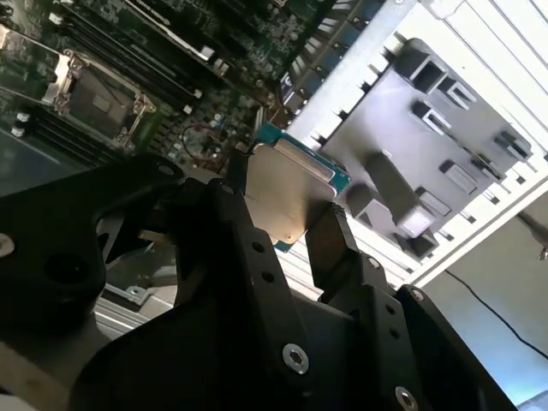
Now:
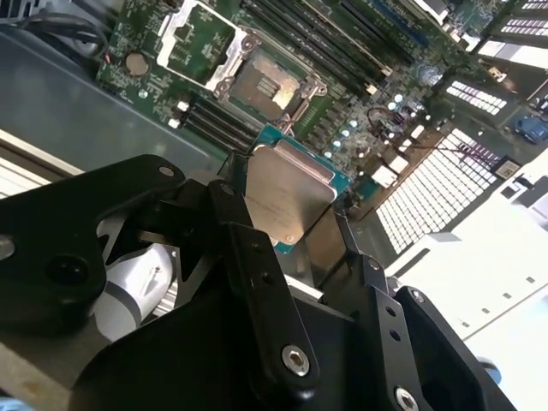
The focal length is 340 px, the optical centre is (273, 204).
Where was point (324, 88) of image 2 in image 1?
[153, 106]
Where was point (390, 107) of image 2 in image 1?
[212, 125]
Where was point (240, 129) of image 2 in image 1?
[85, 140]
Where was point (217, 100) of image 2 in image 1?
[58, 113]
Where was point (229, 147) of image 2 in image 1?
[79, 156]
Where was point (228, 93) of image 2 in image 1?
[67, 108]
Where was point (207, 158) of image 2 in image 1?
[59, 165]
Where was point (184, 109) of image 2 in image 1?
[24, 120]
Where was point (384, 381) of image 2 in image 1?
on the gripper
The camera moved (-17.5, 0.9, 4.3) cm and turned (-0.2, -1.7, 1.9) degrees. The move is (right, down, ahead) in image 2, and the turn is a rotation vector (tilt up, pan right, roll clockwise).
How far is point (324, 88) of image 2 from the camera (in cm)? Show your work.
Match in image 1: (153, 106)
Lens distortion: small
With the camera's turn undone = (153, 106) rotated by (0.2, 1.7, -1.9) degrees = (161, 110)
Parallax in x = 161 - 324 = -163 px
Pixels from centre = 161 - 273 = -112 px
Depth = (focal length * move right - pixels from centre * move ahead) / parallax = (340 * (-17.5) - (-112) * 4.3) / (-163) = (-5950 - (-481.6)) / (-163) = -5468.4 / (-163) = 33.5 cm
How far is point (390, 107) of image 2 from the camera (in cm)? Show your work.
Match in image 1: (212, 125)
Lens distortion: small
With the camera's turn undone = (212, 125) rotated by (0.2, 1.7, -1.9) degrees = (220, 126)
Parallax in x = 220 - 390 = -170 px
Pixels from centre = 220 - 273 = -53 px
Depth = (focal length * move right - pixels from centre * move ahead) / parallax = (340 * (-17.5) - (-53) * 4.3) / (-170) = (-5950 - (-227.9)) / (-170) = -5722.1 / (-170) = 33.7 cm
